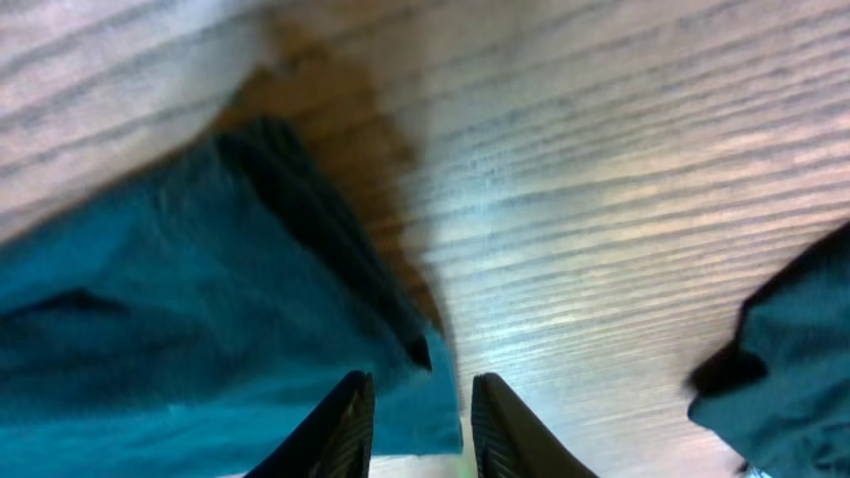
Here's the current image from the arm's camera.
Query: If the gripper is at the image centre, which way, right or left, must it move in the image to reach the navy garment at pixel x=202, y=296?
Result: left
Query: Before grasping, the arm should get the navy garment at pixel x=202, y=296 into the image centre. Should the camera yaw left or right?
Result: left
